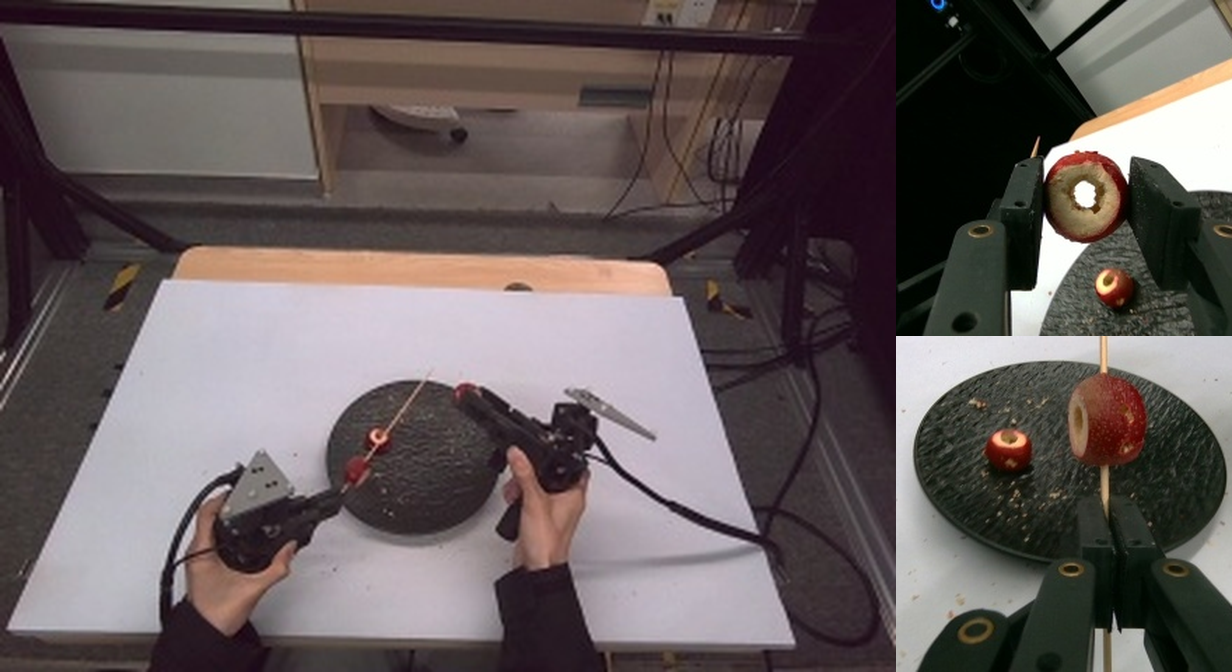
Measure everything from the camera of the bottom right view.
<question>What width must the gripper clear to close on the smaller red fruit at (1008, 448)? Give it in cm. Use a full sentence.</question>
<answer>The physical width of the smaller red fruit at (1008, 448) comes out to 2.8 centimetres.</answer>
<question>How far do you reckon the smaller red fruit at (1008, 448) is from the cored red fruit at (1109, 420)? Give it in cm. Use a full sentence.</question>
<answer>In the real scene, the smaller red fruit at (1008, 448) and the cored red fruit at (1109, 420) are separated by 12.1 centimetres, point to point.</answer>
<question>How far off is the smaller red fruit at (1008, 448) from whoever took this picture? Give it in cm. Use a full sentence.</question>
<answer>The estimated depth of the smaller red fruit at (1008, 448) from the camera is 18.7 centimetres.</answer>
